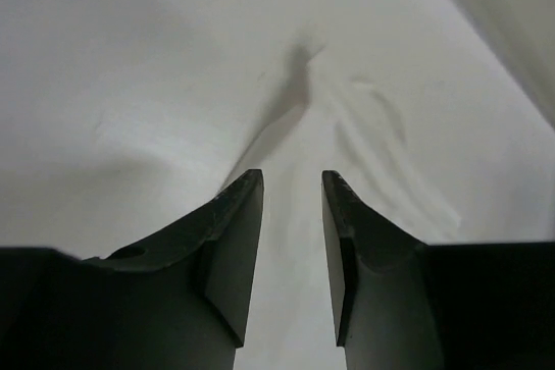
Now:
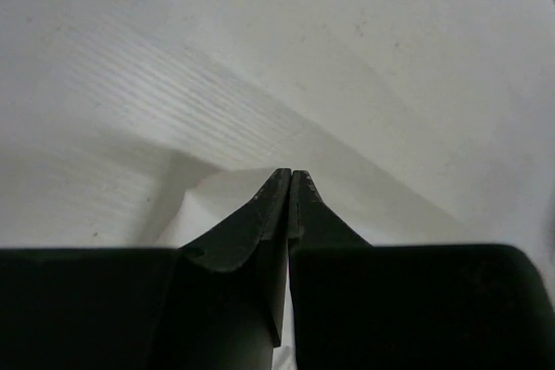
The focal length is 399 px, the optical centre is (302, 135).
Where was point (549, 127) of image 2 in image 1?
[528, 206]
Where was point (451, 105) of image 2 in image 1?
[415, 213]
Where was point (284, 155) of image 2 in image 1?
hidden
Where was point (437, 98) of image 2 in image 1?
[398, 210]
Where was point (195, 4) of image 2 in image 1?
[87, 184]
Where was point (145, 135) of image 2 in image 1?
hidden
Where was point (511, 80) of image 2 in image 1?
[480, 168]
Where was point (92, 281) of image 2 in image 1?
on the gripper
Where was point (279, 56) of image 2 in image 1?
hidden
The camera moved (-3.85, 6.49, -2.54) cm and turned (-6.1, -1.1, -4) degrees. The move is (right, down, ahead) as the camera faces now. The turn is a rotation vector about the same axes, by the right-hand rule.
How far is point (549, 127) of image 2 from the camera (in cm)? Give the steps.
Match in image 1: (528, 206)
Lens distortion: small
Without the rotation = (528, 206) rotated by (6.1, 1.1, 4) degrees = (531, 179)
Disparity in y = 179 − 127 = 52 px
Pixels from centre = 179 − 135 = 44 px
Depth = (focal length × move down − pixels from centre × move ahead) / disparity = (399 × 6.49 − 44 × (-2.54)) / 52 = (2589.51 − (-111.76)) / 52 = 2701.27 / 52 = 51.9 cm
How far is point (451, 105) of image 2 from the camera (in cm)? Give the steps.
Match in image 1: (415, 213)
Lens distortion: small
Without the rotation = (415, 213) rotated by (6.1, 1.1, 4) degrees = (417, 178)
Disparity in y = 178 − 105 = 73 px
Pixels from centre = 178 − 135 = 43 px
Depth = (focal length × move down − pixels from centre × move ahead) / disparity = (399 × 6.49 − 43 × (-2.54)) / 73 = (2589.51 − (-109.22)) / 73 = 2698.73 / 73 = 37.0 cm
